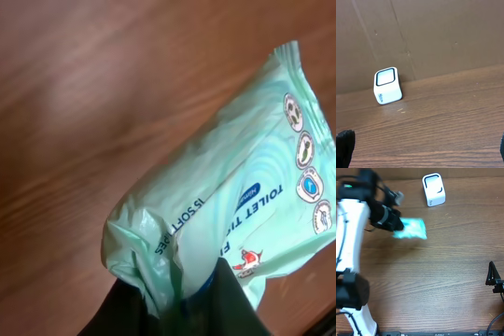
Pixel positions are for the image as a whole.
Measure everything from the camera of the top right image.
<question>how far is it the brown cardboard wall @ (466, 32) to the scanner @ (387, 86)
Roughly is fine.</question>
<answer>13 inches</answer>
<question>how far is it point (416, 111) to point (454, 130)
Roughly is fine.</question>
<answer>6 inches</answer>
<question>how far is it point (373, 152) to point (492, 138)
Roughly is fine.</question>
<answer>10 inches</answer>
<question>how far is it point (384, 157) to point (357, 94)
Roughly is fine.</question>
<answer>17 inches</answer>
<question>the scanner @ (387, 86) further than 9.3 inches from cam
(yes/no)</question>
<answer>Yes</answer>
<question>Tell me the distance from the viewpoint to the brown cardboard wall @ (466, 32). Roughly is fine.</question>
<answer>21 inches</answer>
